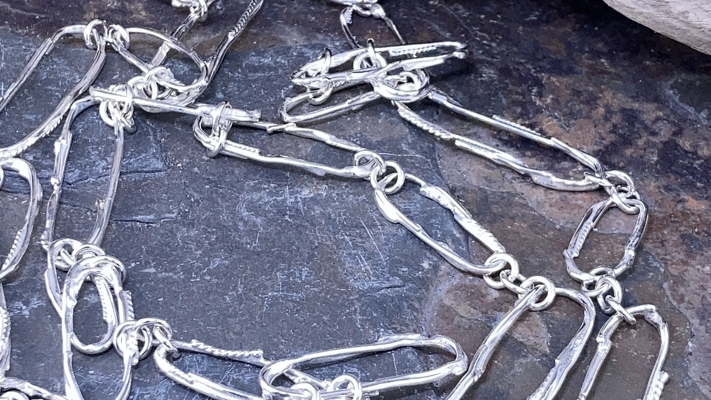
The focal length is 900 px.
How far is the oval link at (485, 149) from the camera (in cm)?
20.0
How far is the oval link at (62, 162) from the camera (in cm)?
21.2
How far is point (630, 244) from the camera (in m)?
0.18
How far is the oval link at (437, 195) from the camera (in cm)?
20.4
